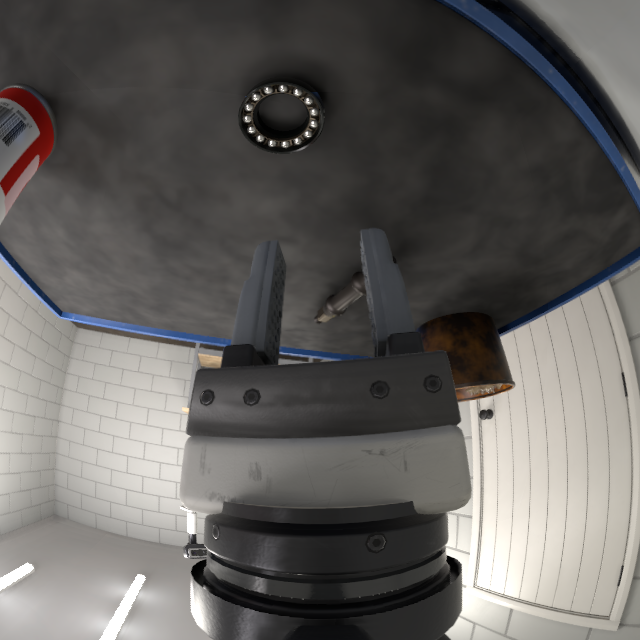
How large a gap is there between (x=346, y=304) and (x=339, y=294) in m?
0.012

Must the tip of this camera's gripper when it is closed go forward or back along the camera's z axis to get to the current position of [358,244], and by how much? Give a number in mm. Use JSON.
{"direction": "forward", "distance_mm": 94}

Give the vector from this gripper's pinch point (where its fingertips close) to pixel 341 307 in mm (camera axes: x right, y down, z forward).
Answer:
(20, 20, 154)

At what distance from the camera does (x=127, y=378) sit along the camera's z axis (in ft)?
10.438

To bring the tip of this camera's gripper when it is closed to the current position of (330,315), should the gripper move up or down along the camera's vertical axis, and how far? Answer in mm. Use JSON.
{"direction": "down", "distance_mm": 27}

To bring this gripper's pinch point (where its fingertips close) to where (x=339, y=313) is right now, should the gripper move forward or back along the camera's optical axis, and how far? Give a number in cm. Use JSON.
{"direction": "forward", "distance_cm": 16.3}

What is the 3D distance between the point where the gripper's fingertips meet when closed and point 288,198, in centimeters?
7.3

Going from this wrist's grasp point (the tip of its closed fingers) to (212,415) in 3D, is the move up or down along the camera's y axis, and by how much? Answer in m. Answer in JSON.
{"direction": "down", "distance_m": 0.056}

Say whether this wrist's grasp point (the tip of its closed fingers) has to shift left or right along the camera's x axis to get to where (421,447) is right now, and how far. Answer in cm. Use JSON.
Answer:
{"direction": "right", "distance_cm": 2.1}

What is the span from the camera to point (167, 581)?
1.654 m

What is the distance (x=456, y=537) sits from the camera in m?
1.172

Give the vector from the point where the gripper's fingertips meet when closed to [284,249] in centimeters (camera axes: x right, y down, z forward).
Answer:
(-2.9, -2.5, 10.2)

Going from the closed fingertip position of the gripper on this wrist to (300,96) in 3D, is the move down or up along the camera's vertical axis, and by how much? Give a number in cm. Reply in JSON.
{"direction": "up", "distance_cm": 7.1}

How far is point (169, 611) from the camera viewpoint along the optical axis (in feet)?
3.922

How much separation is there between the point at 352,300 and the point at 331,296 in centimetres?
3.2

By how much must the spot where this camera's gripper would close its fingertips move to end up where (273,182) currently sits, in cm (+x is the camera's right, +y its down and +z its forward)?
(-2.9, -5.3, 3.8)

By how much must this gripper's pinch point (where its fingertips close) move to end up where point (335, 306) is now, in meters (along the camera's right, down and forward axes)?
(0.014, 0.019, 0.156)

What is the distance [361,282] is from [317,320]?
93 millimetres

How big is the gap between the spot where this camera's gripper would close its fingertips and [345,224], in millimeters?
84

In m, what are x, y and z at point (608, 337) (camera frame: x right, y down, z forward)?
(1.076, 0.065, 0.699)
